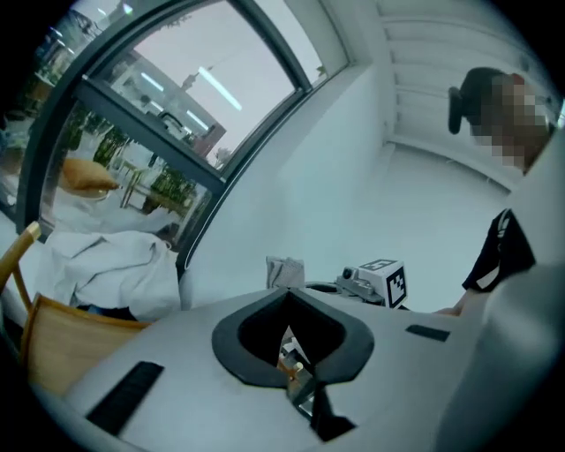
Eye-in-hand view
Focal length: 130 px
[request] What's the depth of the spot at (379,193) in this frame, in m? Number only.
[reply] 1.202
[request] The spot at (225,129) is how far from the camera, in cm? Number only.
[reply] 53.4
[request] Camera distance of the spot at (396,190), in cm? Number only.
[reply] 111.7
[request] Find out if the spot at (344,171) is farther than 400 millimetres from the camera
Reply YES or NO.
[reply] YES
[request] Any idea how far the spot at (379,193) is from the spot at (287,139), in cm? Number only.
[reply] 117.4
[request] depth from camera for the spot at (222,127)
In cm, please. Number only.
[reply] 52.0
